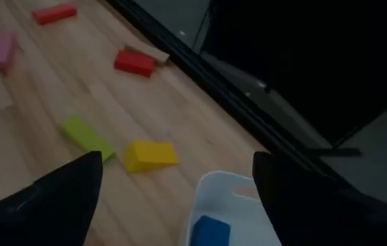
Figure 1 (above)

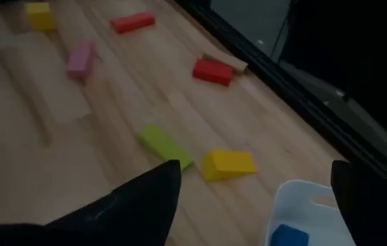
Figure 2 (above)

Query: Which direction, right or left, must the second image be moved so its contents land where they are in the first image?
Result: Left
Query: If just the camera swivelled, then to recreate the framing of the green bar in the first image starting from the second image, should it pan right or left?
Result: Right
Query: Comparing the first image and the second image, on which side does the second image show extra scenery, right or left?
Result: Left
